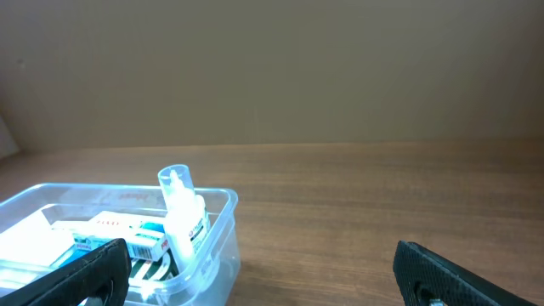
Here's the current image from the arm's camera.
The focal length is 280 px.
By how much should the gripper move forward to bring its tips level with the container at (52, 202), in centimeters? In the pointing direction, the distance still to close between the jaws and the container at (52, 202) is 25.4cm.
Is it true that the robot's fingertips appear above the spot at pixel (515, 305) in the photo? Yes.
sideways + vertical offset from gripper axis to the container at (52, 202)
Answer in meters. The in-plane displacement from the gripper axis to the container at (52, 202) amounts to 0.316m to the left and 0.159m down.
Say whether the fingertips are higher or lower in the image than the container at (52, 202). In the image, the fingertips appear lower than the container at (52, 202).
